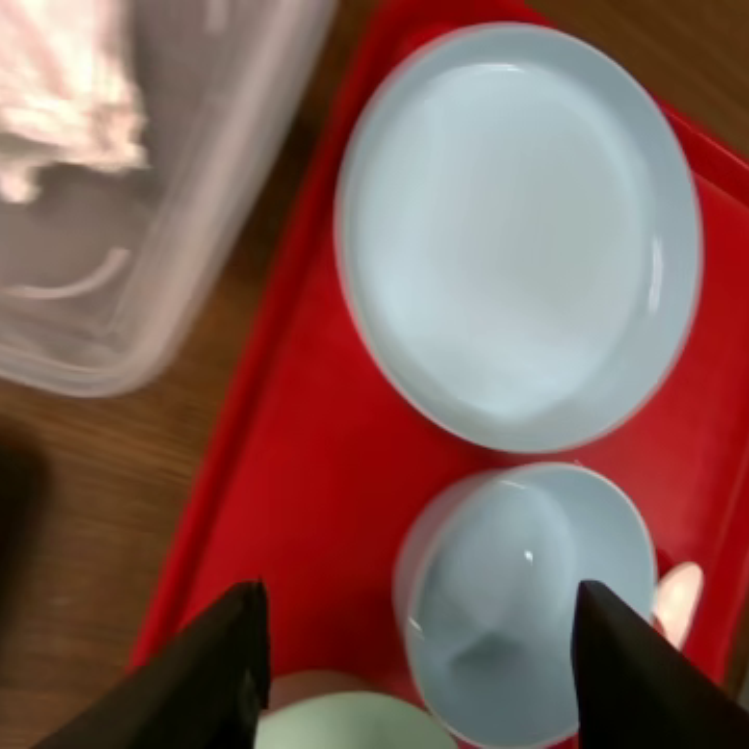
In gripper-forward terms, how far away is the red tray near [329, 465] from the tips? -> 168 mm
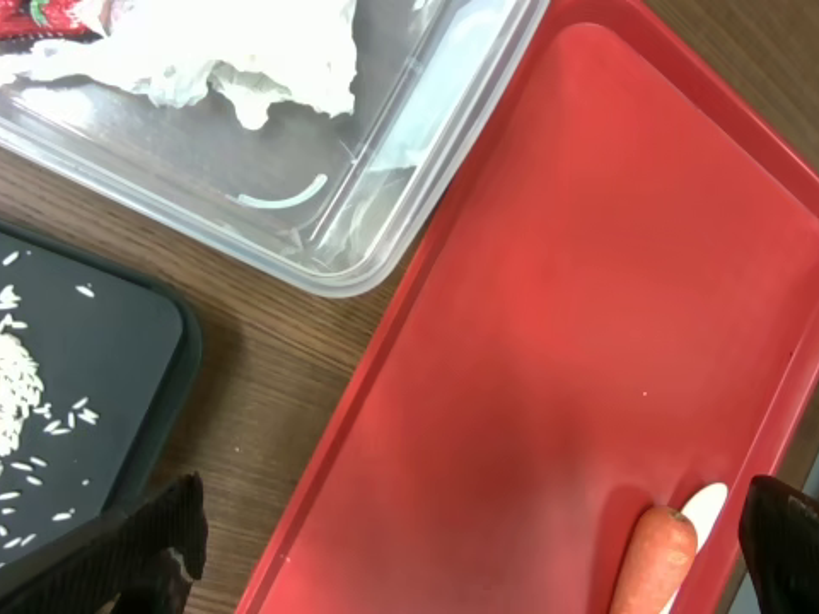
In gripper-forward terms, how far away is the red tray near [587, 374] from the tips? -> 203 mm
